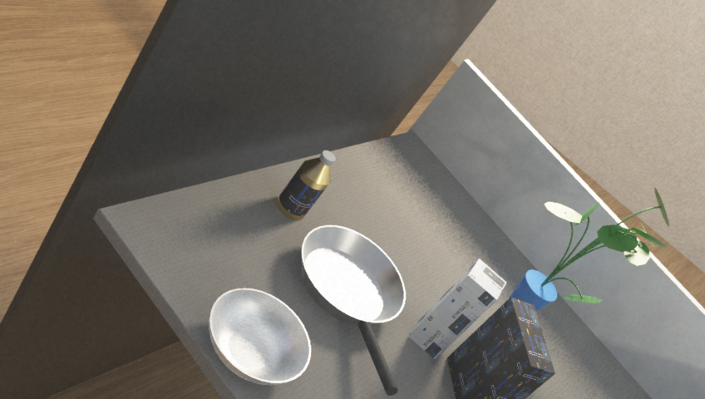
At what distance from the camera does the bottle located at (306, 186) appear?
1.77 m
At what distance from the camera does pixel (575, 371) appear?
2.01 m
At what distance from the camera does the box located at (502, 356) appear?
1.64 m
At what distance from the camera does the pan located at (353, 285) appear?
1.79 m
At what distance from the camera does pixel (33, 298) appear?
1.78 m
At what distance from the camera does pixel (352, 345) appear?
1.68 m
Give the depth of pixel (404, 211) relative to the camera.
2.08 m
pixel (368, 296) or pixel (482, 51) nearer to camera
pixel (368, 296)
